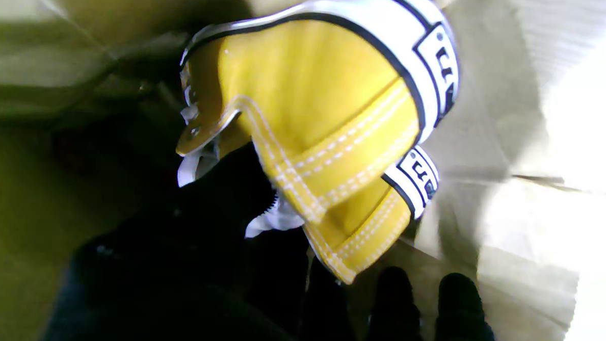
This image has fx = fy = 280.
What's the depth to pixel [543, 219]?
0.112 m.
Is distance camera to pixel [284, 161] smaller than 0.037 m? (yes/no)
No.
